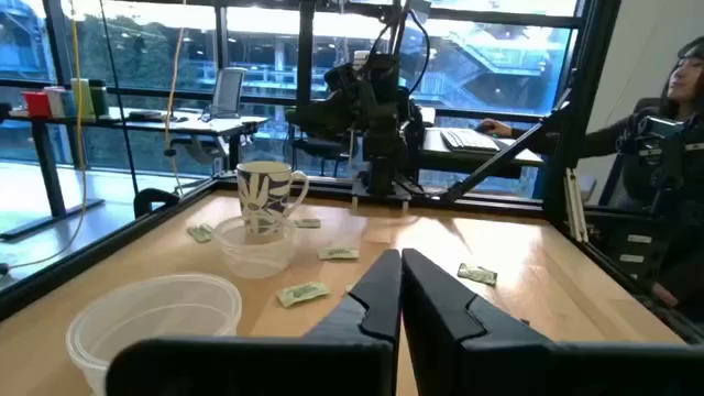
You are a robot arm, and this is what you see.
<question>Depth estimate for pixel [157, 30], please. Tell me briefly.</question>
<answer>About 304 cm from the camera.</answer>
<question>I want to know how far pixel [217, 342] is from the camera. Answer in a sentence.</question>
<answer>That's 4 cm.</answer>
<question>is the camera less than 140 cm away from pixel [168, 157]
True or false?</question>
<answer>False.</answer>
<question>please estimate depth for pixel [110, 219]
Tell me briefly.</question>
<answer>Roughly 265 cm.</answer>
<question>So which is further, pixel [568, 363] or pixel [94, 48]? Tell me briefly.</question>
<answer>pixel [94, 48]</answer>
